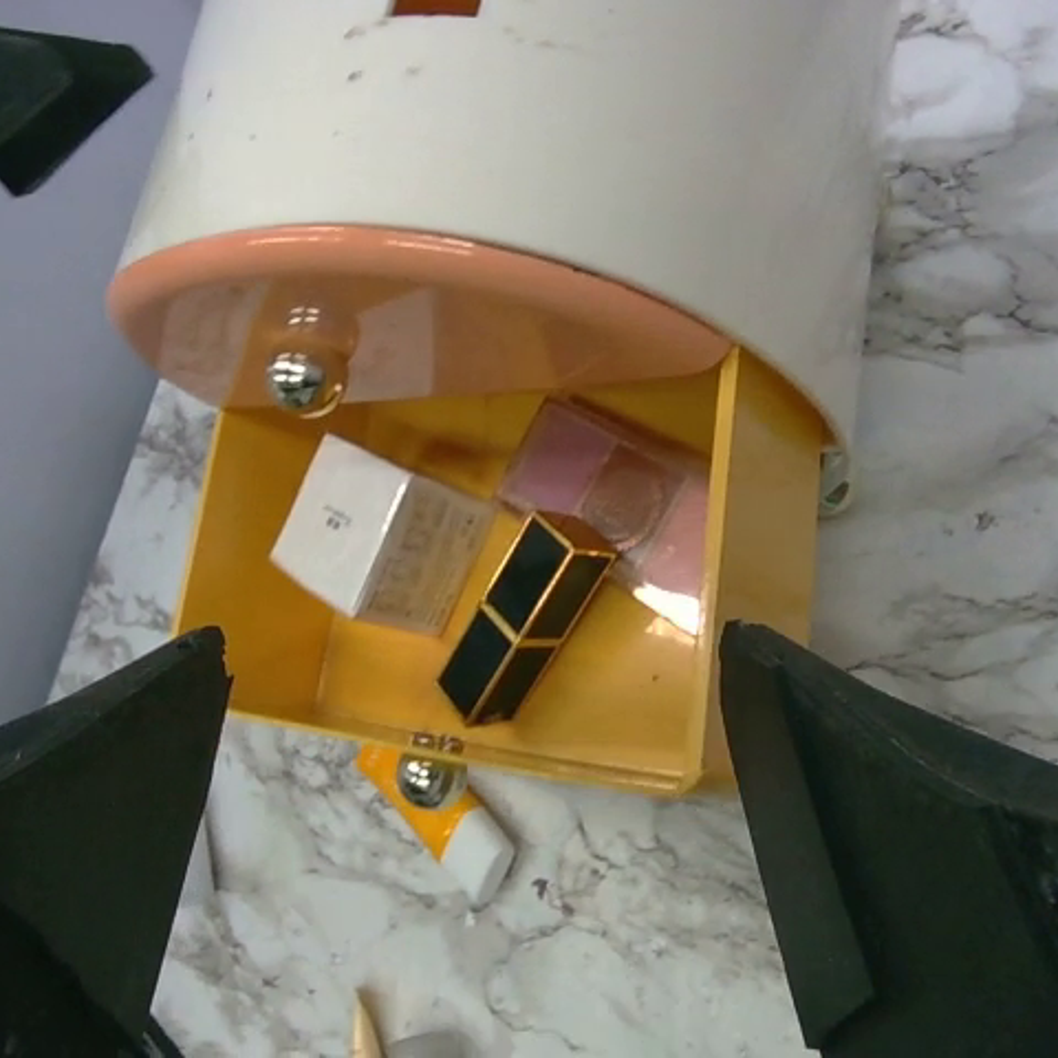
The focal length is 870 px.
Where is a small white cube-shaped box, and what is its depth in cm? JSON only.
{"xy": [382, 541], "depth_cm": 29.9}
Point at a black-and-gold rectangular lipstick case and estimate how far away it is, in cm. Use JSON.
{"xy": [558, 560], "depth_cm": 27.2}
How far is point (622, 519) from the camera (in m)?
0.287
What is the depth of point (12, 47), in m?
0.242
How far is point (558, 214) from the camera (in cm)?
17.9
